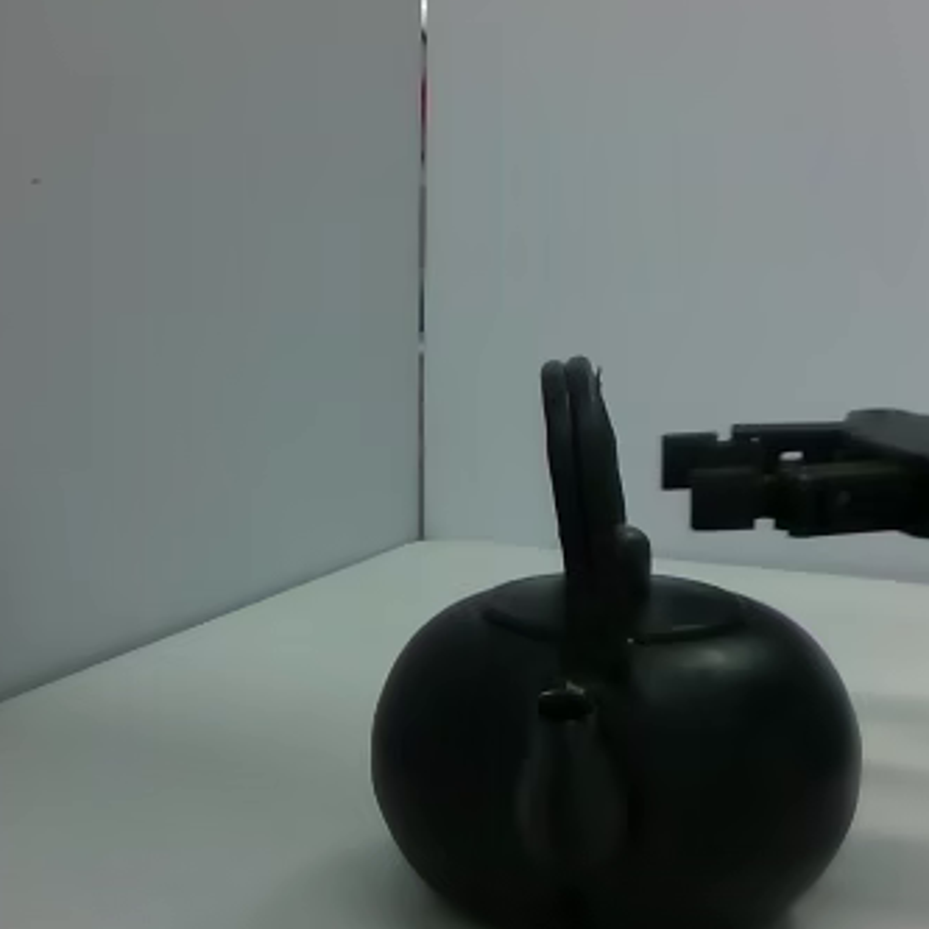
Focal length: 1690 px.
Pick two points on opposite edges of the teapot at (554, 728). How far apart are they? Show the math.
True size ≈ 11.4 cm
Edge pixels: (403, 851), (724, 591)
Size in the image = √((724 − 403)² + (851 − 591)²) = 413 px
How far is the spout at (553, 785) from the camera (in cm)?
41.8
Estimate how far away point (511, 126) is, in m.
0.928
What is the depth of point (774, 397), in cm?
89.0
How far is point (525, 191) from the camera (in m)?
0.933
